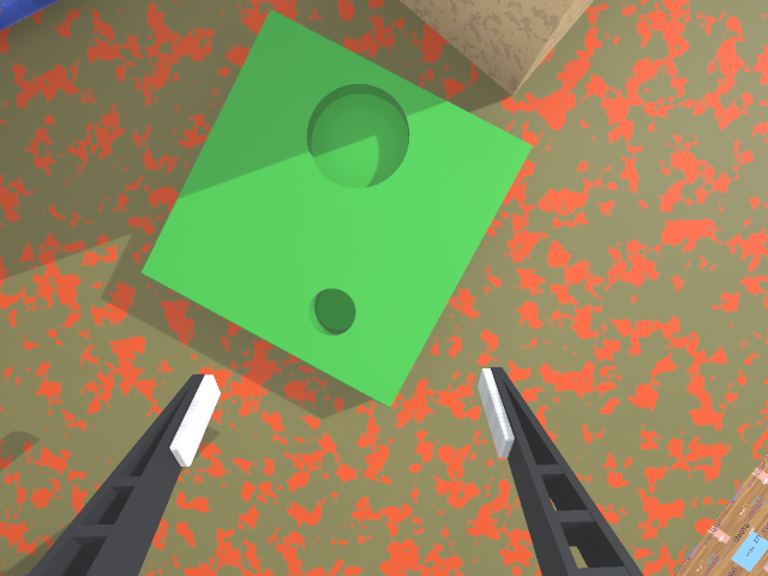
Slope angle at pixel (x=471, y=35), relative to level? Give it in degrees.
90
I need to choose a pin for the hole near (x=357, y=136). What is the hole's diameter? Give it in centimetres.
4
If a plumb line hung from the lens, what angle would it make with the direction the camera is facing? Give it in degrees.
3
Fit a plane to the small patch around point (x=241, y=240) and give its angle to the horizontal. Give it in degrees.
0
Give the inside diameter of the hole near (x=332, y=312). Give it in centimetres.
2
